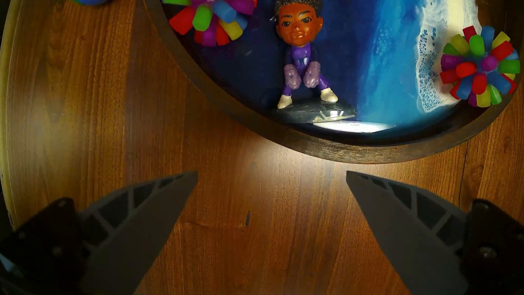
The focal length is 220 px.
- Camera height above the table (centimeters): 22.2
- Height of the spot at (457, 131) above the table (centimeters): 5.0
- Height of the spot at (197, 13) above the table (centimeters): 7.0
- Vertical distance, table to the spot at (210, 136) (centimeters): 0.0
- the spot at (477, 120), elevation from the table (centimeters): 5.0
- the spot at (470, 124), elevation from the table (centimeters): 4.9
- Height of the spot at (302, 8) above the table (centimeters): 5.8
